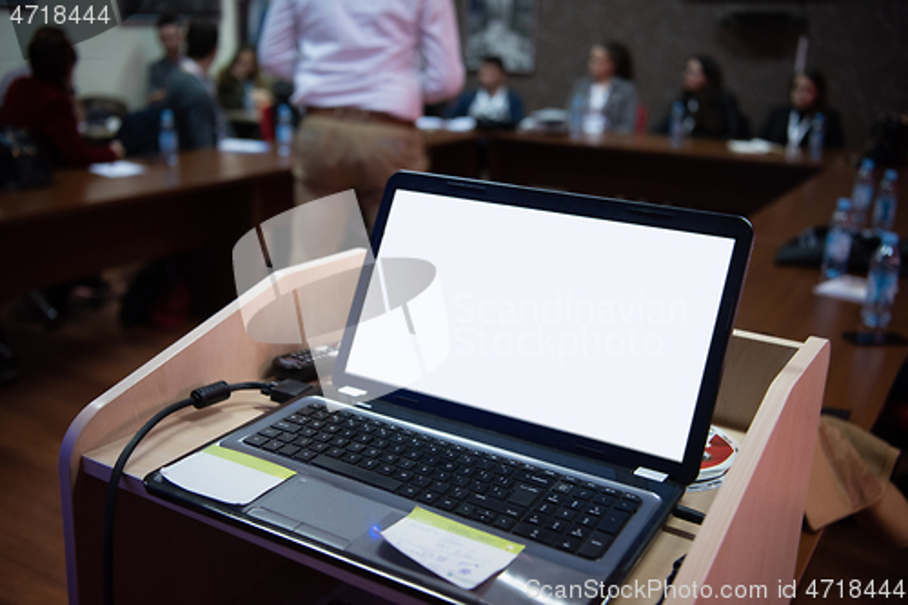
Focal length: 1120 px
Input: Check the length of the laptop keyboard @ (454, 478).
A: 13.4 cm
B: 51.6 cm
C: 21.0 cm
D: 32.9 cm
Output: D
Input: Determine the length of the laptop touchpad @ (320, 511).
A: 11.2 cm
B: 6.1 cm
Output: A
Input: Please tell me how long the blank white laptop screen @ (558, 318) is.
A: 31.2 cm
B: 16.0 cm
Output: A
